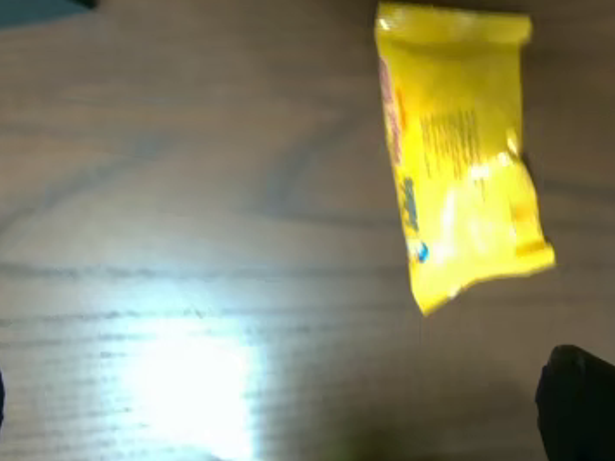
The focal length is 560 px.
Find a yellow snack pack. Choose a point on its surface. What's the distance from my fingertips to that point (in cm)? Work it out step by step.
Where the fingertips would meet: at (260, 391), depth ≈ 9.5 cm
Yellow snack pack: at (449, 49), depth ≈ 23.0 cm
Forward = object depth − fingertip depth = 23.0 − 9.5 = 13.5 cm
Right of the fingertips ≈ 7.7 cm
Down from the fingertips ≈ -9.0 cm
Distance = √(forward² + right² + down²) = √(13.5² + 7.7² + (-9.0)²) = 18.0 cm
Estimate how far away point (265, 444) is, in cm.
26.9
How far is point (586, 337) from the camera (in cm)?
25.9
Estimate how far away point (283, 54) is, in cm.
24.5
